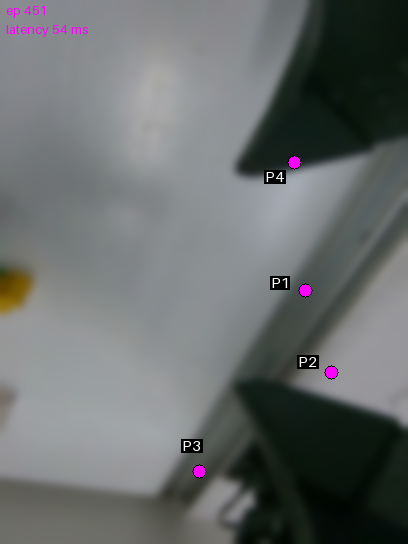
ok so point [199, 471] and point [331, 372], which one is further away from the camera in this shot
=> Point [199, 471] lies farther out.
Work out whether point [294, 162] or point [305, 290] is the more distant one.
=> My answer is point [305, 290].
